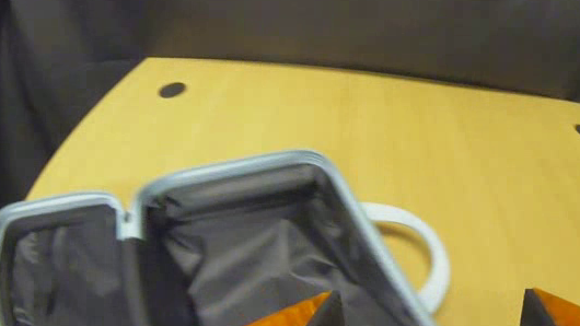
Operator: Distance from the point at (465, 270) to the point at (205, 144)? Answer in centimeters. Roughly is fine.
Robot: 40 centimeters.
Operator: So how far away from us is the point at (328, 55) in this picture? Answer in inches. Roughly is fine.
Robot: 26 inches.
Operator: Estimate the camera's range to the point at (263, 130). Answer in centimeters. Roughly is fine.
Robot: 54 centimeters.
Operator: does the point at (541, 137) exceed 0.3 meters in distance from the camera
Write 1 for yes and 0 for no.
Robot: 1
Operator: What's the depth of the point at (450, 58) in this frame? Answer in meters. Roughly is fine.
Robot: 0.61 meters.
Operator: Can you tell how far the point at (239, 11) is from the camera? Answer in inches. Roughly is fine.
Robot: 24 inches.
